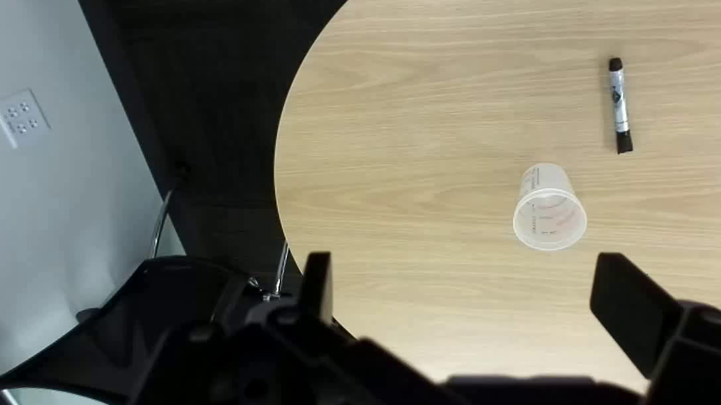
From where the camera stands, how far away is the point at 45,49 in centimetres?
138.5

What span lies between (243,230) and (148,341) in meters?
0.72

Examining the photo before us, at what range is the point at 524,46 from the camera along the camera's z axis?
63.8cm

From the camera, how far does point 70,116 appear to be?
57.66 inches

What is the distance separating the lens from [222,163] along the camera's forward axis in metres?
1.79

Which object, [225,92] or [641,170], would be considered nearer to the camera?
[641,170]

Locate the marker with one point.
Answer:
(618, 102)

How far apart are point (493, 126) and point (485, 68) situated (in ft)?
0.28

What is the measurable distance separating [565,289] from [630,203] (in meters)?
0.19

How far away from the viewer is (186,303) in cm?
138.1

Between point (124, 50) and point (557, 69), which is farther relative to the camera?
point (124, 50)

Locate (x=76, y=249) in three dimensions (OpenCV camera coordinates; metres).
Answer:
(-0.850, 0.142, 1.470)

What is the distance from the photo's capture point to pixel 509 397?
0.296 ft

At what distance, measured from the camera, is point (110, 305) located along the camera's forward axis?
1372 millimetres

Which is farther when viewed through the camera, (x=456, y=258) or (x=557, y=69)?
(x=456, y=258)

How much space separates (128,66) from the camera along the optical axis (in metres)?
1.66

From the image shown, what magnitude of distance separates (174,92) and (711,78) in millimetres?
1530

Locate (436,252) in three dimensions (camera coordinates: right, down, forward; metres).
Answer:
(0.136, 0.088, 0.856)
